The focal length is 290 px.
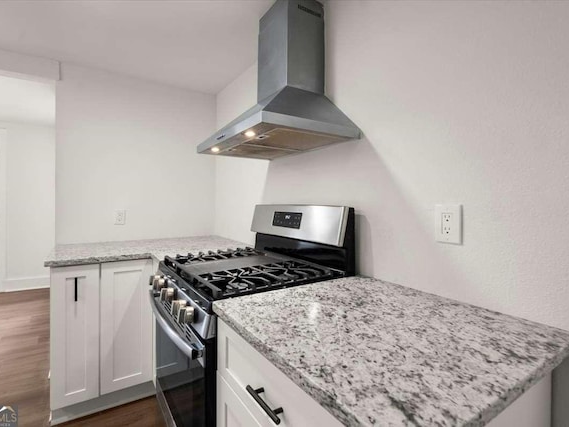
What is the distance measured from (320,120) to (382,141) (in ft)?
0.85

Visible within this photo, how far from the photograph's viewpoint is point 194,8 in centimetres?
147

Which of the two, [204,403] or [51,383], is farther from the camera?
[51,383]

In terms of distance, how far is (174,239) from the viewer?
7.90 ft

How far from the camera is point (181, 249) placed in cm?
189

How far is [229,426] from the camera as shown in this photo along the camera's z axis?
835mm

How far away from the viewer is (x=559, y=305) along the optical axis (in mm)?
747

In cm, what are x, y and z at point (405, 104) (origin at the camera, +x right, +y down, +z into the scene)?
(44, -40, 110)

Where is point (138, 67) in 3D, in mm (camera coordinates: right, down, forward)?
(-1060, -1057, 2091)

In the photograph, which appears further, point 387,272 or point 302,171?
point 302,171

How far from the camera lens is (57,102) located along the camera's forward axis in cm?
199

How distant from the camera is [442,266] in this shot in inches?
38.8

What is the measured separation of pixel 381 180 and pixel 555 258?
1.88 ft

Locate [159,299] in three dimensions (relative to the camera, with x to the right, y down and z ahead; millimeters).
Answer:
(-594, 408, 1371)

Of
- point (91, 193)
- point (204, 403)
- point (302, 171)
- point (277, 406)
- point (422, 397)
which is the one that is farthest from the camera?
point (91, 193)

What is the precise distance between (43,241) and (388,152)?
4.66m

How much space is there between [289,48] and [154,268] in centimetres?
138

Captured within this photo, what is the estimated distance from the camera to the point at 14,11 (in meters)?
1.47

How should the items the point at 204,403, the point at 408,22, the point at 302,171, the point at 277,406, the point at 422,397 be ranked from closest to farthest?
the point at 422,397, the point at 277,406, the point at 204,403, the point at 408,22, the point at 302,171

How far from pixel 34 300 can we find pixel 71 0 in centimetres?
349

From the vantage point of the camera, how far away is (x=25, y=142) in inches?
148

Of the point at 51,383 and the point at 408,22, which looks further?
the point at 51,383

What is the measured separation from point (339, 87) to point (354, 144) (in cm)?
30
